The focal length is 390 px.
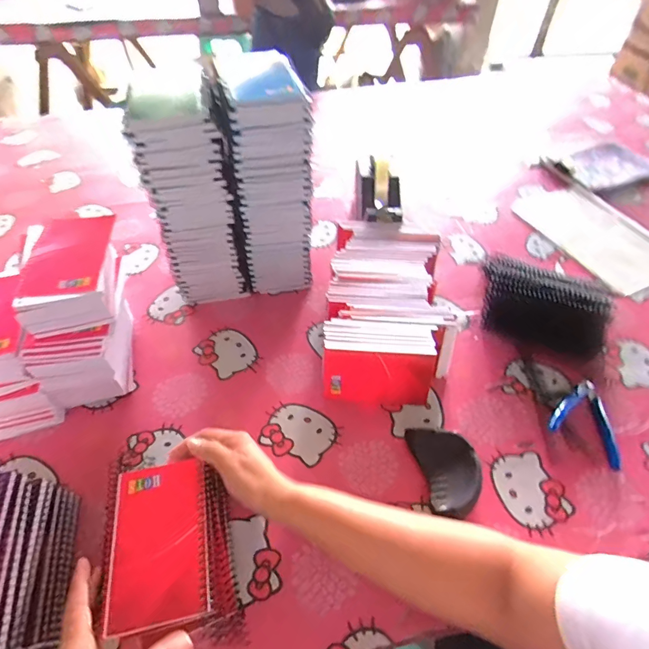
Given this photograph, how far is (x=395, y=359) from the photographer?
0.470 metres

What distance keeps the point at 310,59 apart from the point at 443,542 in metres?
1.911

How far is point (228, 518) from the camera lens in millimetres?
416

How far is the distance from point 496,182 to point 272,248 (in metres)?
0.682

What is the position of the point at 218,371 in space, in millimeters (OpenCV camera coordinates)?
(-144, 64, 537)

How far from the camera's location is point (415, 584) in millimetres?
342

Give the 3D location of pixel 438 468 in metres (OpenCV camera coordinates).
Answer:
(0.126, 0.160, 0.438)

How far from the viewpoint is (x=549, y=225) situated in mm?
823

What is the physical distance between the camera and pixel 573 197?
0.798 metres

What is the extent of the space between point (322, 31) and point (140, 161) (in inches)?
59.30

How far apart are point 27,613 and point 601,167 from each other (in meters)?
1.190

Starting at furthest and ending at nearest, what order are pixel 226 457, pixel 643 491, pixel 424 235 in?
pixel 424 235 > pixel 643 491 > pixel 226 457

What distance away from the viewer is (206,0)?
5.339 ft

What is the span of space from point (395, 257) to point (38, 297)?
429 millimetres

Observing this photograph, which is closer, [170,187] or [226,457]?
[226,457]

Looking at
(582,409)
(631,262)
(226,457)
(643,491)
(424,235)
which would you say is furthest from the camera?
(631,262)

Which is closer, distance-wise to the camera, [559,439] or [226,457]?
[226,457]

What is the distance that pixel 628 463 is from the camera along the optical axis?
0.456m

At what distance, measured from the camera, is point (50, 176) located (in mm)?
836

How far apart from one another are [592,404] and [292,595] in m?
0.420

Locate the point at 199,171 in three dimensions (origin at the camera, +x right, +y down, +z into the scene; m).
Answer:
(-0.145, -0.177, 0.457)

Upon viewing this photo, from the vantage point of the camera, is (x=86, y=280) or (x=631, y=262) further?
(x=631, y=262)

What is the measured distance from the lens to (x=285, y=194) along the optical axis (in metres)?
0.500
